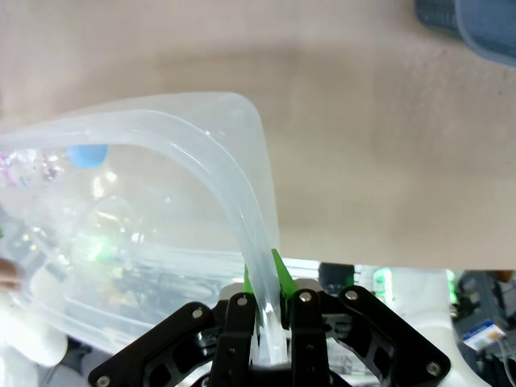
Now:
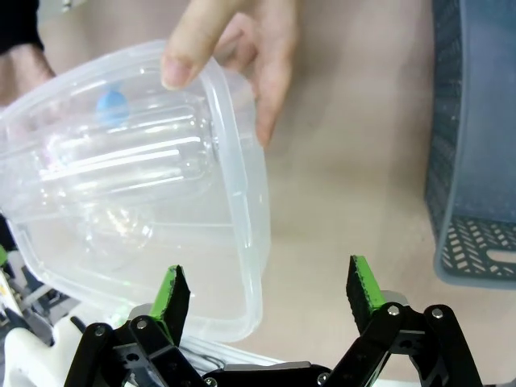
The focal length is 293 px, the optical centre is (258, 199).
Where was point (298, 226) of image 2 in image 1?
[273, 63]
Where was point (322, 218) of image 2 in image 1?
[301, 48]
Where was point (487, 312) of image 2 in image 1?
[511, 165]
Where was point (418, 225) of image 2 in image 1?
[417, 46]
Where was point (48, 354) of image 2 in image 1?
[28, 312]
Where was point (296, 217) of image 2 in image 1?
[269, 52]
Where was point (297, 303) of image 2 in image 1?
[286, 170]
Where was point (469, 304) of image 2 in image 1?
[491, 152]
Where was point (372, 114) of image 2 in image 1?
out of view
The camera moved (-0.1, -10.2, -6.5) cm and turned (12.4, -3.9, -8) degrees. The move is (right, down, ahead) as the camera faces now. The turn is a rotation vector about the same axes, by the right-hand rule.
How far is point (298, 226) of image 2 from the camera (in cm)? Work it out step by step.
In image 1: (273, 63)
Lens distortion: too large to triangulate
Depth by eye ≈ 35.2 cm
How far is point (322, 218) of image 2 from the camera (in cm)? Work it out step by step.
In image 1: (301, 48)
Lens distortion: too large to triangulate
Depth by eye ≈ 33.8 cm
